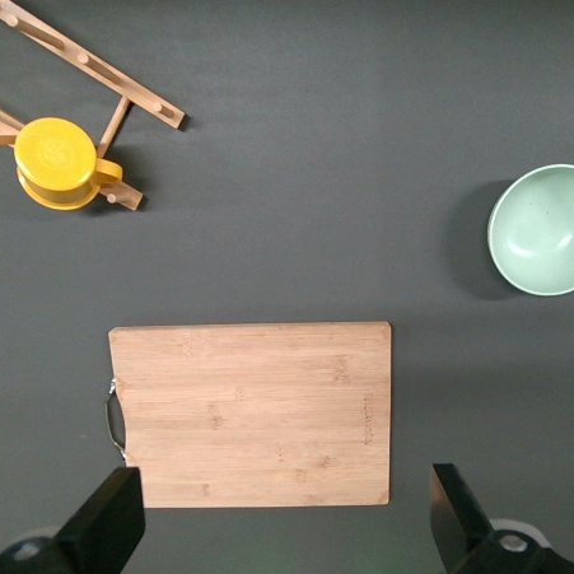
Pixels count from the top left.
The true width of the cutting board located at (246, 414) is 32 centimetres.
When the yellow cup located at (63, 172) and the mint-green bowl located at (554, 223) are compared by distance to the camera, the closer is the yellow cup.
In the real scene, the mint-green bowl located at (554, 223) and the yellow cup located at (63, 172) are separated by 50 centimetres, point to point.
